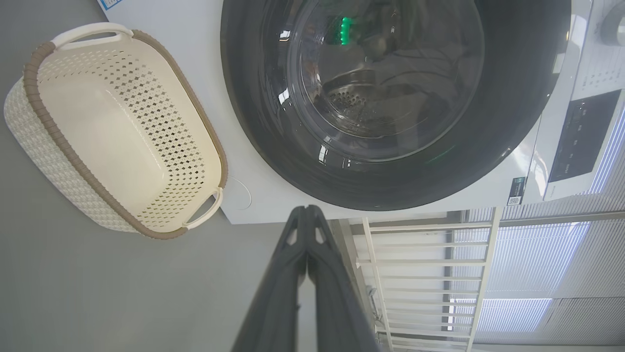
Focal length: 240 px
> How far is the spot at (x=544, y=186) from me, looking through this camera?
About 38.8cm.
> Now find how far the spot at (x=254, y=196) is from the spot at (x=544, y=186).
Just about 55.0cm.
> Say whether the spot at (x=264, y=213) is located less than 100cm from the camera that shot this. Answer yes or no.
yes
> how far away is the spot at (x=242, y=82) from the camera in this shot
I'd estimate 36.3cm.
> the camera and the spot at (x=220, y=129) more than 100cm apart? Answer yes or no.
no
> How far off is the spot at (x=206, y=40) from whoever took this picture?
It's 36.8cm away.
